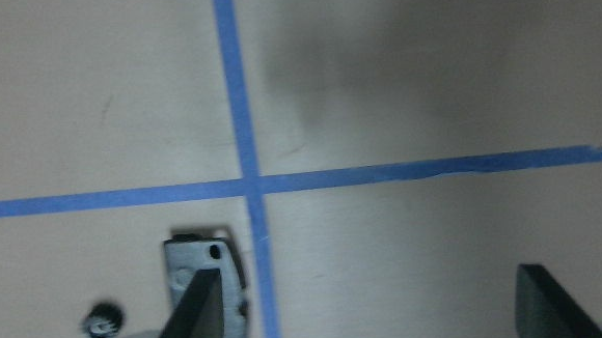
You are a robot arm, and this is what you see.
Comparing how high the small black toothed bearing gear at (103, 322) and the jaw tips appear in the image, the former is lower.
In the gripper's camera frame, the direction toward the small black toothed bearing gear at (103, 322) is down.
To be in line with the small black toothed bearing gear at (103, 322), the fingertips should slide 0.14 metres left.
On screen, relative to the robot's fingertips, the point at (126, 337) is lower.
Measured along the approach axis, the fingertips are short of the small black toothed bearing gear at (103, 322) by 0.11 metres.
